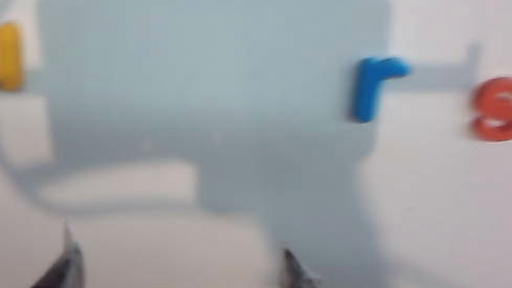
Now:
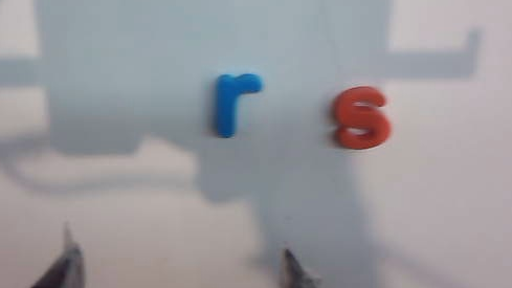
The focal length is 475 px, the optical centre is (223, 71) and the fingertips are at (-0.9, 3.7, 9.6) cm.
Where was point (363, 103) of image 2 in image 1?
[505, 94]
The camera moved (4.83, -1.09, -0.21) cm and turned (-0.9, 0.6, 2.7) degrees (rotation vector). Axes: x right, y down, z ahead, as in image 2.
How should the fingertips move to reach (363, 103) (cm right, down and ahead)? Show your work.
Same point in image 1: (505, 94)
Lens distortion: small
Corrected for the turn = (505, 94) rotated by (0.9, -0.6, -2.7) degrees = (499, 73)
Parallax in x = 499 - 363 = 136 px
Pixels from centre = 499 - 223 = 276 px
Depth = (focal length * move right - pixels from centre * move ahead) / parallax = (475 * 4.83 - 276 * (-0.21)) / 136 = (2294.25 - (-57.96)) / 136 = 2352.21 / 136 = 17.3 cm
Right of the camera = (x - centre x) * depth / focal length = (363 - 223) * 17.3 / 475 = 5.1 cm
Down from the camera = (y - centre y) * depth / focal length = (103 - 71) * 17.3 / 475 = 1.2 cm
Offset = (right, down, depth) - fingertips = (5.1, 1.2, 17.3) - (-0.9, 3.7, 9.6) = (6.0, -2.5, 7.7) cm
Would closing now pinch that exact spot? no
